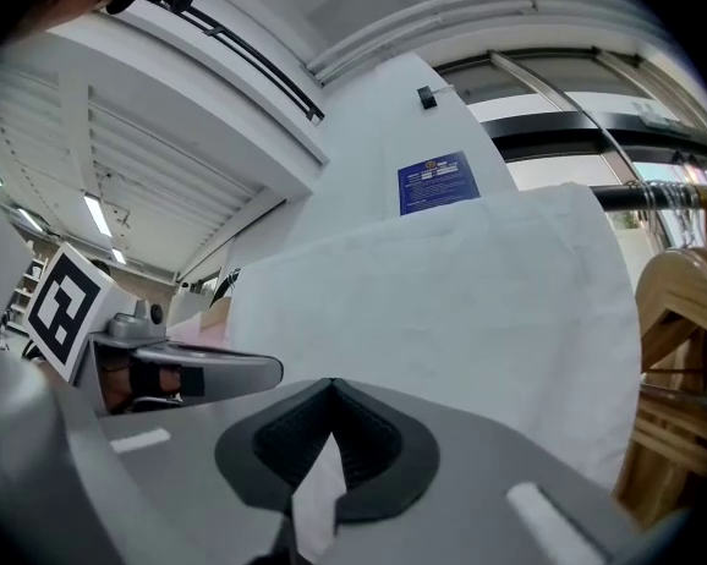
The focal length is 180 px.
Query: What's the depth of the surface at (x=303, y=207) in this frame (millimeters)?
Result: 1172 millimeters.
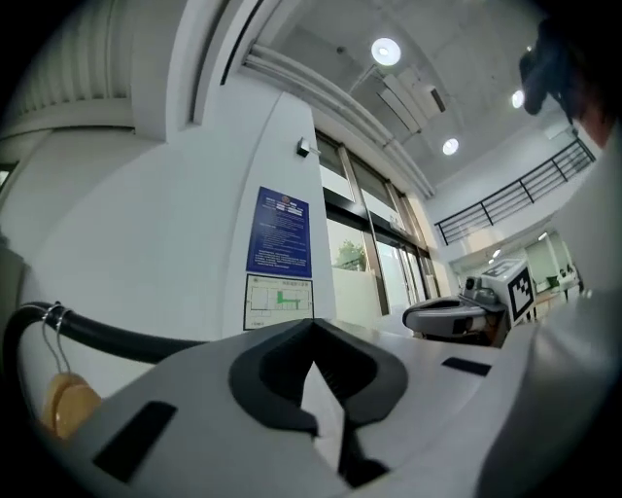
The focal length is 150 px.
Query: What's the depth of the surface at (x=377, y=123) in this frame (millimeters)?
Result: 2293 millimeters.
